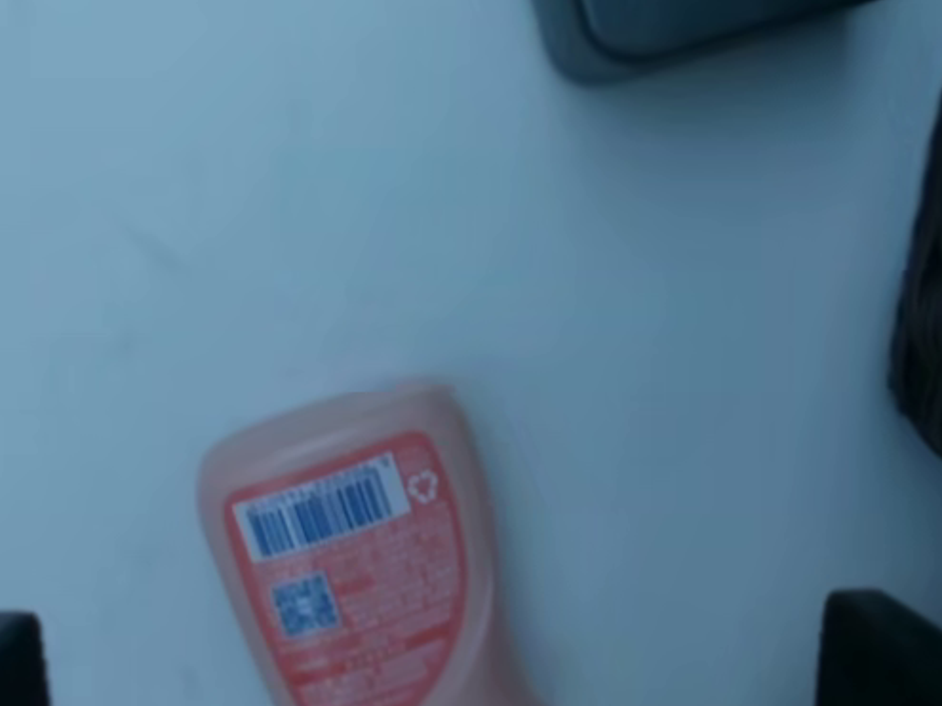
How far should the hand move laterally to line up with the pink bottle at (358, 590)? The left/right gap between the gripper fingers and the pink bottle at (358, 590) measures 1.1 cm left.
Approach-axis distance from fingertips to the pink bottle at (358, 590), please. In the gripper's forward direction, the gap from the tips to the pink bottle at (358, 590) measures 8.2 cm.
